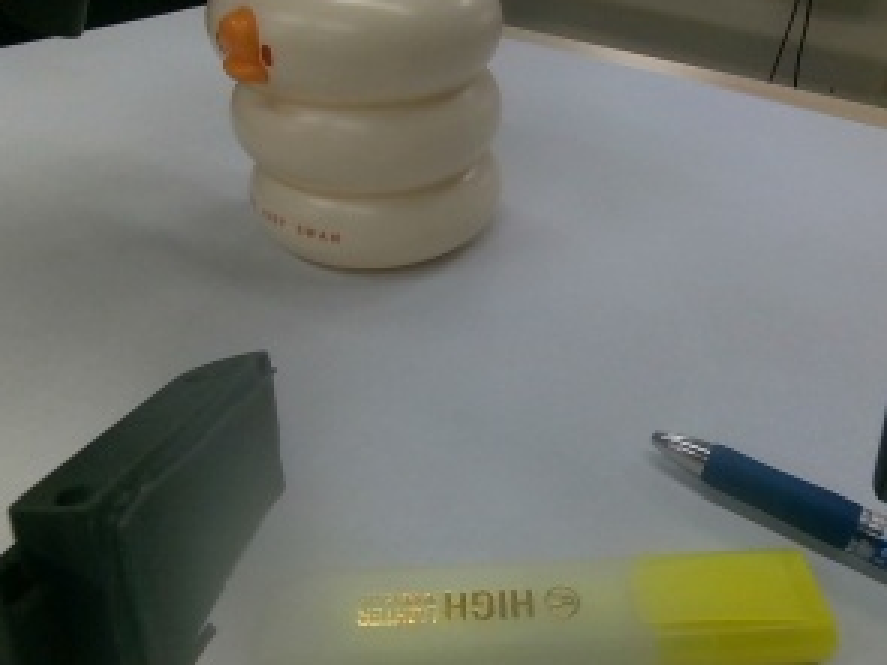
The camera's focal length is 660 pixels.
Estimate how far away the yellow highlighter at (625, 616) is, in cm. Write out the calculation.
Physical size ≈ 12.1 cm
Edges: (271, 640), (829, 603)
Size in pixels = √((829 − 271)² + (640 − 603)²) = 559 px
Depth = focal length × physical size / size in pixels = 660 × 12.1 / 559 = 14.3 cm
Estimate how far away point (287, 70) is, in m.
0.199
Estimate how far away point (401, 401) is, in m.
0.201
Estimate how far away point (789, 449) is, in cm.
18.9
